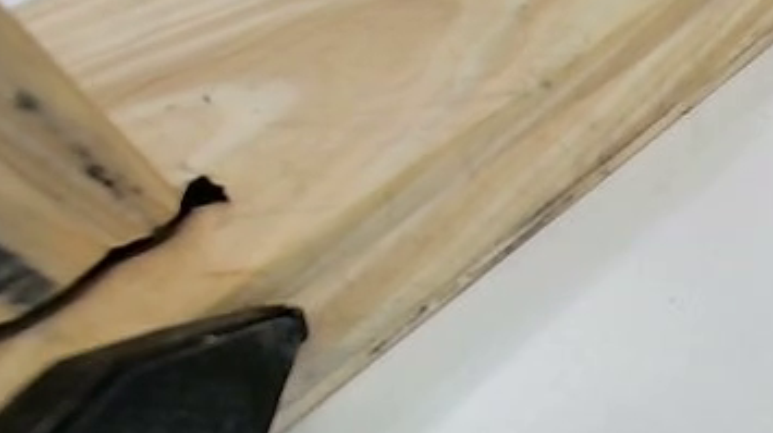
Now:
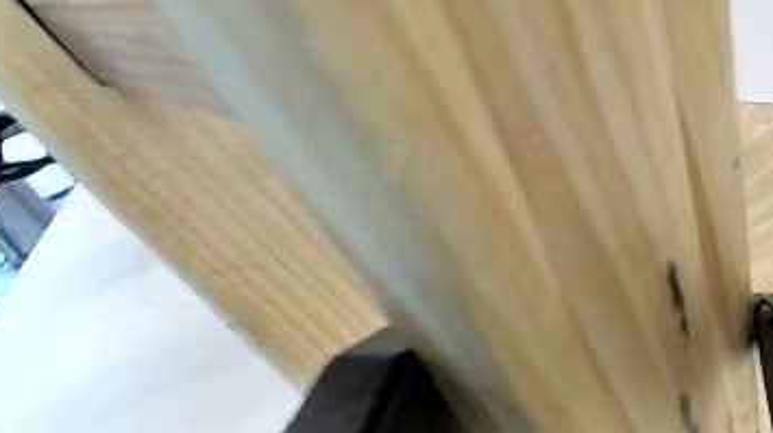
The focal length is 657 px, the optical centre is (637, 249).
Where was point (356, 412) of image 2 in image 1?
on the gripper
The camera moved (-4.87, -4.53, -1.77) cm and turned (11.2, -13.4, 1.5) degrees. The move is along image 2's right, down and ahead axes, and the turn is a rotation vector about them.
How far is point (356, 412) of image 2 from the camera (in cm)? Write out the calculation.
Match in image 1: it moves with the camera, so can't triangulate
Depth ≈ 6.5 cm
